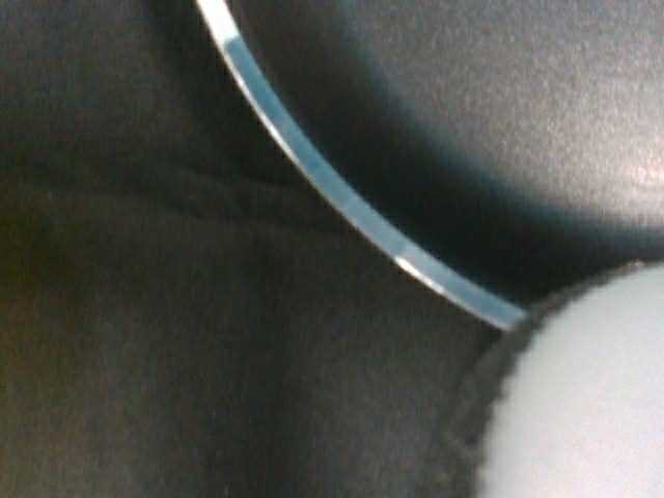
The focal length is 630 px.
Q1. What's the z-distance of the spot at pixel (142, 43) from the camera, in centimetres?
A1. Depth: 15.6 centimetres.

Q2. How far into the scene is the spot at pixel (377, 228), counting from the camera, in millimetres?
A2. It's about 117 millimetres away.

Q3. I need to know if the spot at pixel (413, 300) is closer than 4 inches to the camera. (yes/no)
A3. no

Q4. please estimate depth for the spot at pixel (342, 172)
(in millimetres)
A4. That's 122 millimetres.

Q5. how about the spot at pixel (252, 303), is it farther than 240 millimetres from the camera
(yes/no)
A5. no

